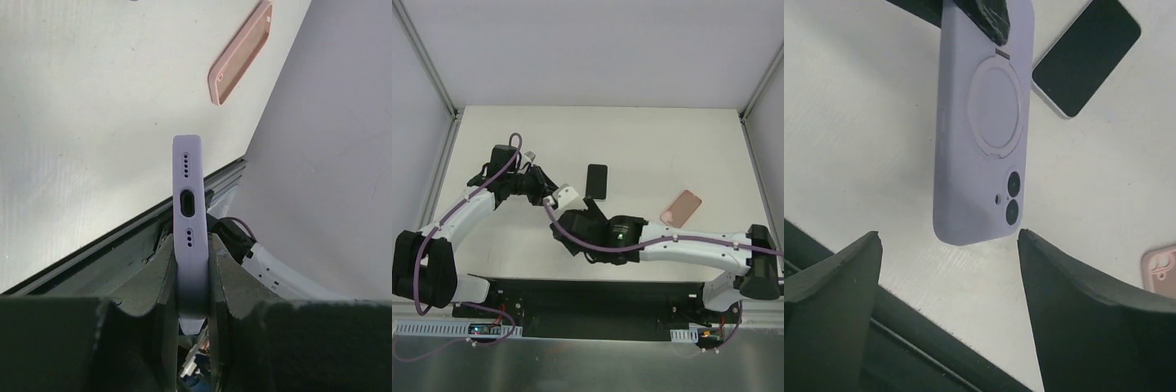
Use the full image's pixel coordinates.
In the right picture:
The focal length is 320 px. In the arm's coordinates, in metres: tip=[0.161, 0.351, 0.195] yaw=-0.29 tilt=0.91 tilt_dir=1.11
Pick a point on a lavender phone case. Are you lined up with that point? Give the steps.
Lavender phone case: pixel (980, 123)
Spot straight below the gripper: (943, 234)
Gap right in the picture: about 0.022 m
Gap up in the picture: about 0.059 m
Picture right, in the arm's axes = (cos(yaw), sin(yaw)) = (cos(-0.29), sin(-0.29)) = (0.958, -0.286)
Picture up, in the arm's axes = (-sin(yaw), cos(yaw)) = (0.286, 0.958)
Move = gap right * picture right + gap up * picture up = 0.022 * (0.958, -0.286) + 0.059 * (0.286, 0.958) = (0.038, 0.050) m
Goal = tip + move = (0.161, 0.351) + (0.038, 0.050) = (0.199, 0.401) m
Distance to move = sqrt(0.038^2 + 0.050^2) = 0.063 m
Lined up (within 0.02 m)? 0.063 >= 0.02, so no
